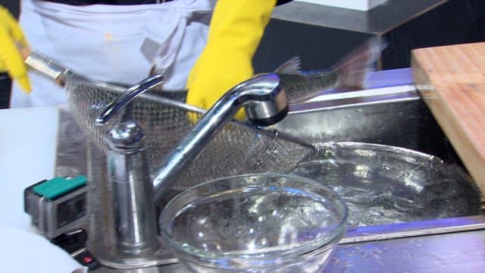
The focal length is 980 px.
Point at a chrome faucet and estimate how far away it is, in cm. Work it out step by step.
Pixel: (174, 163)
Edges: (101, 257), (274, 73)
Apparent size = √((274 − 101)² + (257 − 73)²) = 253 px
Physical size ≈ 28.0 cm
Depth = focal length × physical size / apparent size = 980 × 28.0 / 253 = 108.5 cm
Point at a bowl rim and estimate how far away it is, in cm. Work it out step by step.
Pixel: (259, 253)
Edges: (161, 230), (345, 220)
Apparent size = √((345 − 161)² + (230 − 220)²) = 184 px
Physical size ≈ 18.5 cm
Depth = focal length × physical size / apparent size = 980 × 18.5 / 184 = 98.5 cm
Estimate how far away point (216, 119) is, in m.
1.132
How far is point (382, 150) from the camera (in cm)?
149.1
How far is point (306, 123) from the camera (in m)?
1.524
